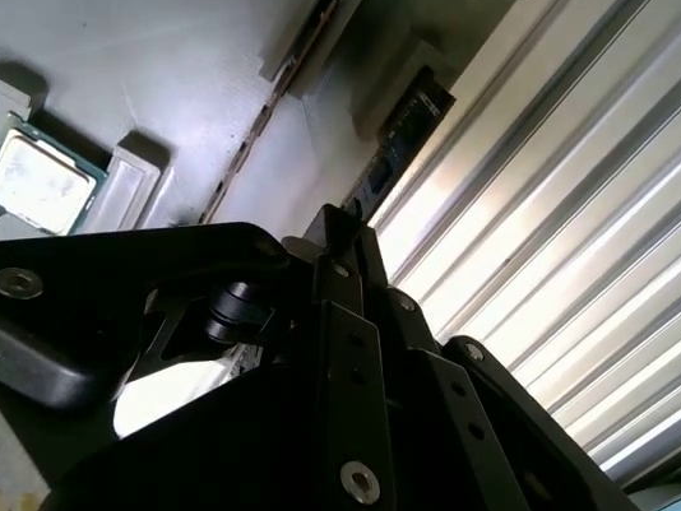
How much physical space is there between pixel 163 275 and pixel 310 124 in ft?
0.351

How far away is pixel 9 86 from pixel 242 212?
0.089 m

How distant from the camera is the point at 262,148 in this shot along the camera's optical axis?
0.611 feet

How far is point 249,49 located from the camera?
0.169 meters

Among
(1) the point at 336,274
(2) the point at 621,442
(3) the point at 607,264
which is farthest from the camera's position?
(2) the point at 621,442

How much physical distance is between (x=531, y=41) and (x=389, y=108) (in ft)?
0.177

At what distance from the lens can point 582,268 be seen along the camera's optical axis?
223 mm

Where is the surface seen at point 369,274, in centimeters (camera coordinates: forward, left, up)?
(12.8, -0.7, -0.5)

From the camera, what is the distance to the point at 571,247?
0.218 meters

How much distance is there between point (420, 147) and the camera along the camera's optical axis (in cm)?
13.6

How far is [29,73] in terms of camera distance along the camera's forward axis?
0.169 m

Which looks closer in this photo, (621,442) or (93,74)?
(93,74)

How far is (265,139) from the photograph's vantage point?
18.4cm

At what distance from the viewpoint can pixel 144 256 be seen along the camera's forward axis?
3.59 inches

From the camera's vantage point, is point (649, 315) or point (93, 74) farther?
point (649, 315)

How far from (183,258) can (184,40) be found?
0.103 meters

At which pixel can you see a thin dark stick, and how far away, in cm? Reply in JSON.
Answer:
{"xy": [265, 120], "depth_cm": 17.8}

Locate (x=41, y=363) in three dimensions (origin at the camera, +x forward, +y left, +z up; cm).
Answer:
(6.5, 4.0, -1.4)
